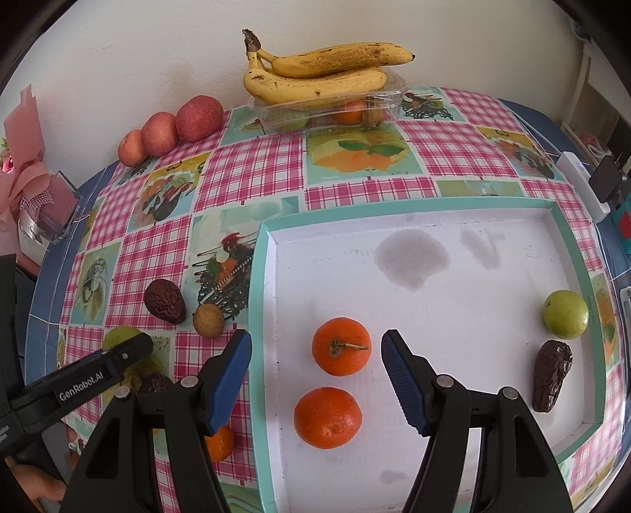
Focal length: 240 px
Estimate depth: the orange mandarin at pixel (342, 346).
Approx. 12.6 centimetres.
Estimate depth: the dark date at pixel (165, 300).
Approx. 16.8 centimetres.
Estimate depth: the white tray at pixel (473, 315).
Approx. 14.7 centimetres.
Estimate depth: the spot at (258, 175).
Approx. 23.2 centimetres.
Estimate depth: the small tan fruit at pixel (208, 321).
Approx. 15.9 centimetres.
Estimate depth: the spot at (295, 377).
Approx. 15.2 centimetres.
